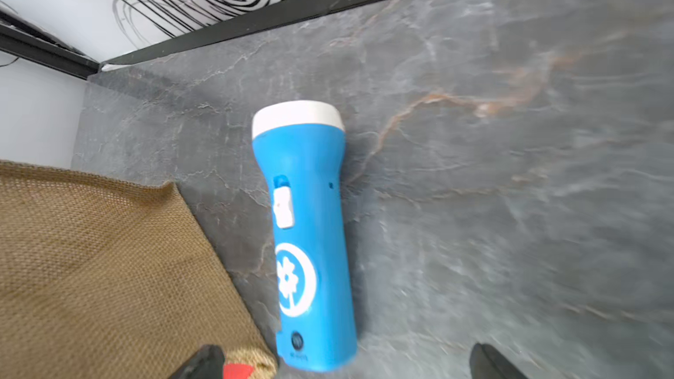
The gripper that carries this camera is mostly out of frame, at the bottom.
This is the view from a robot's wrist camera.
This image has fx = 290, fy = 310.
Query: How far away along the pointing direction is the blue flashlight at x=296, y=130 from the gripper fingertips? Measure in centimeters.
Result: Roughly 7cm
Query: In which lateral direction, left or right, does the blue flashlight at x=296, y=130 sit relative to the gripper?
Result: Left
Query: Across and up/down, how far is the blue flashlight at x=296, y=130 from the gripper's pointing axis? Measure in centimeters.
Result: 2cm left and 5cm up
